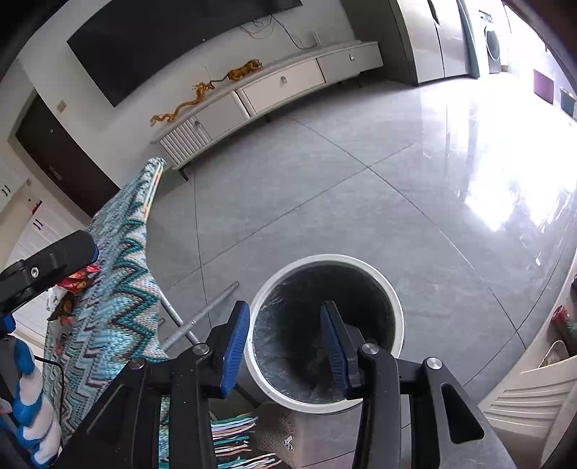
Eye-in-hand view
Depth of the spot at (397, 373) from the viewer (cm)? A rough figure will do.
6 centimeters
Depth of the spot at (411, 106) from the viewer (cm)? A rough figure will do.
97 centimeters
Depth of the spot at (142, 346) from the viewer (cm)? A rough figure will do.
19 centimeters
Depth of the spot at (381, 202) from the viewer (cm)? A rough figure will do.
71 centimeters
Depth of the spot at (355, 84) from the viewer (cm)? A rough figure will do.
140 centimeters
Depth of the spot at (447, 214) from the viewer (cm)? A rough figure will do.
58 centimeters
